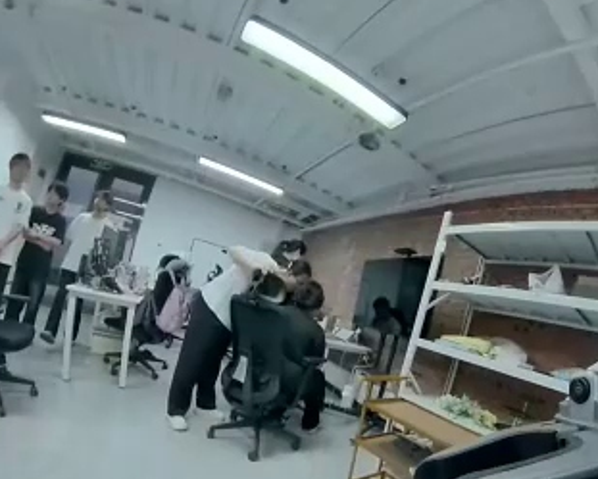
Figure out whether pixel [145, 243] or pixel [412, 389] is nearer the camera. Closer: pixel [412, 389]
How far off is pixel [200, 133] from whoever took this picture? Its depth is about 4.30 meters.
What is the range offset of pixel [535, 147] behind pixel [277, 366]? About 0.36 meters further away.
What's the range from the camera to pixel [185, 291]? Close to 2.94 meters.
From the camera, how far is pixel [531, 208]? Approximately 2.04 meters.
